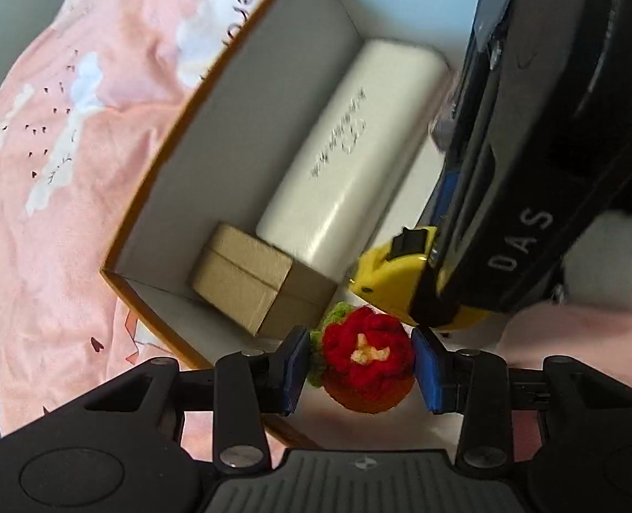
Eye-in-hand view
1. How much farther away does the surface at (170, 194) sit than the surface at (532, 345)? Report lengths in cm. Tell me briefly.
The difference in camera distance, the surface at (170, 194) minus the surface at (532, 345), is 7.1 centimeters.
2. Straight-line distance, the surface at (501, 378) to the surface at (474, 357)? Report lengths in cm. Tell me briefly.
The surface at (474, 357) lies at a distance from the surface at (501, 378) of about 1.7 centimeters.
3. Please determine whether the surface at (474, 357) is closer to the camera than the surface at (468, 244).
no
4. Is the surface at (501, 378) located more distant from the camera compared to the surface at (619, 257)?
no
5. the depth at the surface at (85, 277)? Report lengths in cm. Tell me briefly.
In this image, the depth of the surface at (85, 277) is roughly 33.9 centimeters.
